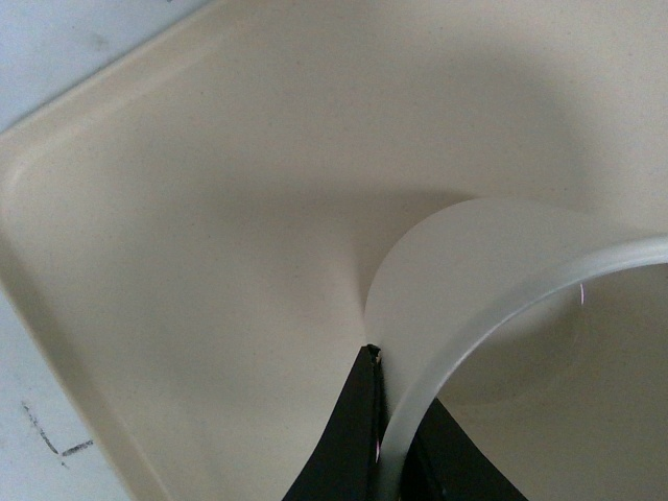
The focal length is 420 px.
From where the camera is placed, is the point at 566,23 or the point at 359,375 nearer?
the point at 359,375

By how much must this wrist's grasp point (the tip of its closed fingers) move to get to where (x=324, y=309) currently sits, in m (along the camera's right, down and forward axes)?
(-0.013, -0.001, 0.057)

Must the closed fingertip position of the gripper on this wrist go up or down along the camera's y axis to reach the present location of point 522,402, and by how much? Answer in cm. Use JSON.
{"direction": "down", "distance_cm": 3.5}

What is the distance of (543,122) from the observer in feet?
0.481

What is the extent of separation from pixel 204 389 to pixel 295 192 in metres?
0.087

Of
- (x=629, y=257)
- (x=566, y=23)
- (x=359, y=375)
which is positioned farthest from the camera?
(x=566, y=23)

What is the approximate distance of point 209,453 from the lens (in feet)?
0.556

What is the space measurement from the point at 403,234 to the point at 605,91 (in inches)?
3.38

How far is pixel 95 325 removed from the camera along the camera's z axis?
0.165 meters

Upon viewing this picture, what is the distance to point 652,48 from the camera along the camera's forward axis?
0.466ft

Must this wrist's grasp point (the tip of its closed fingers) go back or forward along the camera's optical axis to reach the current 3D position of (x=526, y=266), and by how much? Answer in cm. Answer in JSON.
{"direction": "back", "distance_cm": 3.3}

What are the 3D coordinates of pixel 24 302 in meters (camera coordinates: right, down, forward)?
(-0.124, 0.018, 0.165)

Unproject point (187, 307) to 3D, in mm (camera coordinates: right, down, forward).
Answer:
(-57, 20, 162)

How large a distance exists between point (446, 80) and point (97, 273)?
0.492ft

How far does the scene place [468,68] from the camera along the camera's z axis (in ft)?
0.476

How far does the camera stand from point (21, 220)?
162mm

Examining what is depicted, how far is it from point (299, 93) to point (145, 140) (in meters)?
0.060

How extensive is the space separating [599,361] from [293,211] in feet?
0.395

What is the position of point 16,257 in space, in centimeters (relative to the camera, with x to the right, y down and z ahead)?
(-12.6, 0.0, 16.3)

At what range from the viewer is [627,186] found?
0.487ft

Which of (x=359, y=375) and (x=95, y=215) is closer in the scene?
(x=359, y=375)

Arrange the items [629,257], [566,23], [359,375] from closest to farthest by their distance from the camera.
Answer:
[629,257], [359,375], [566,23]

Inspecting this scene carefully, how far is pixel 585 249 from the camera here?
0.064 meters

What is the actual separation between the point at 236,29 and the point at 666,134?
156mm

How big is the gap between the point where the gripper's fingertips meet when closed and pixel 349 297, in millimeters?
57

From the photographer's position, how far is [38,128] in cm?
15.0

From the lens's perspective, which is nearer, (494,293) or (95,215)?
(494,293)
